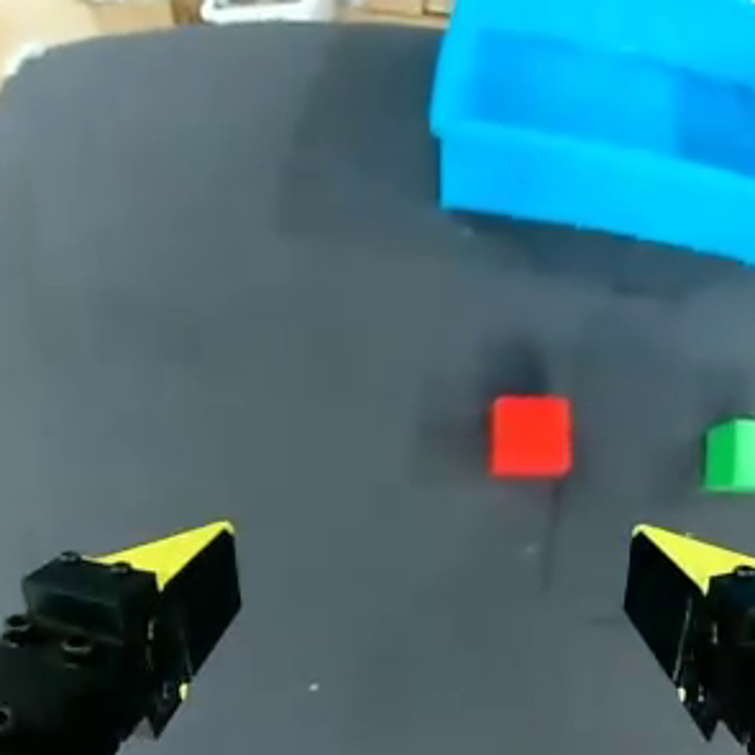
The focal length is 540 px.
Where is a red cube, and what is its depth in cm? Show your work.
Position in the image: (531, 436)
Edge pixels: (531, 395), (531, 479)
Size in the image = 479 - 395 = 84 px
True size ≈ 3.5 cm
Distance from the camera = focal length × true size / size in the image = 540 × 3.5 / 84 = 22.5 cm
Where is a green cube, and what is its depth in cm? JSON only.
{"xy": [743, 454], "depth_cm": 21.0}
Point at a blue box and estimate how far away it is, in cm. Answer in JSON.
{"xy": [612, 195], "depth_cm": 24.3}
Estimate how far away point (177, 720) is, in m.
0.193
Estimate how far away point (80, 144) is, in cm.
30.0
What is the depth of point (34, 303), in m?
0.260
